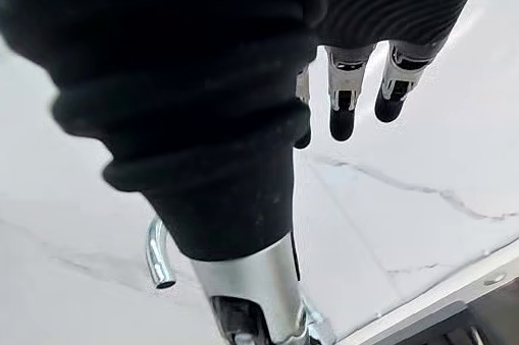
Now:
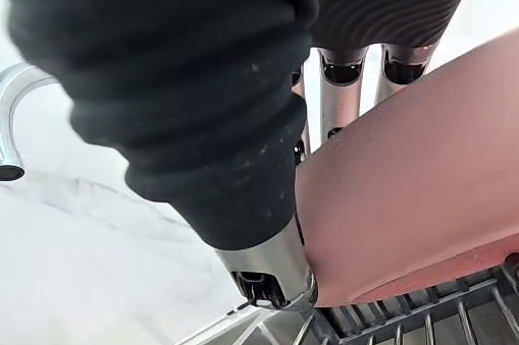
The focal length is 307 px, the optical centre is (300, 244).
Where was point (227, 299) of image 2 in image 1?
out of view
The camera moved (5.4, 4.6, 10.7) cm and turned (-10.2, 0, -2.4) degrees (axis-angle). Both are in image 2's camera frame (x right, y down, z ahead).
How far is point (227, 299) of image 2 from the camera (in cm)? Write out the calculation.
Same point in image 1: out of view, so can't triangulate
Estimated depth ≈ 52.8 cm
